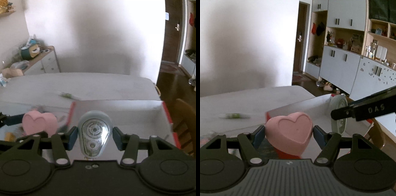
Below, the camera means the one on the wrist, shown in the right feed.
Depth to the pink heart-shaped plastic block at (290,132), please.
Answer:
119 millimeters
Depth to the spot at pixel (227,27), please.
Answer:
802 millimeters
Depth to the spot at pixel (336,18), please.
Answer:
1934 millimeters
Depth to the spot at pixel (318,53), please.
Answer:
2954 millimeters
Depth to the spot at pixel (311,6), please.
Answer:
2341 millimeters
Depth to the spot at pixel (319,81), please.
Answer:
2835 millimeters
